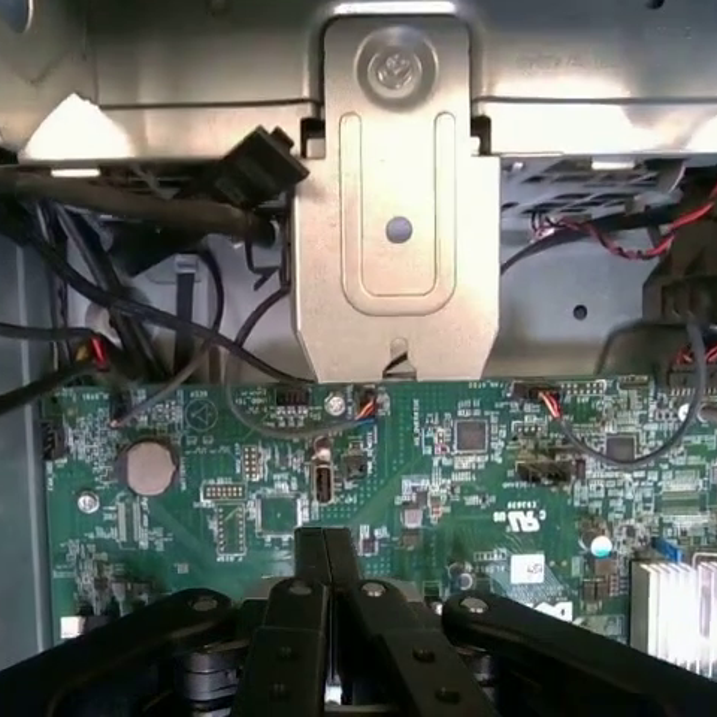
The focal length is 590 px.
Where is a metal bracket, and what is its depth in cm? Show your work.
Location: (401, 193)
Opposite edges: (296, 198), (498, 198)
Apparent size = 498 − 296 = 202 px
Physical size ≈ 4.8 cm
Distance from the camera = focal length × physical size / apparent size = 590 × 4.8 / 202 = 14.0 cm
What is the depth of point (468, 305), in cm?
13.8
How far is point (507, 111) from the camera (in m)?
0.14
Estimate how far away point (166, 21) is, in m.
0.13
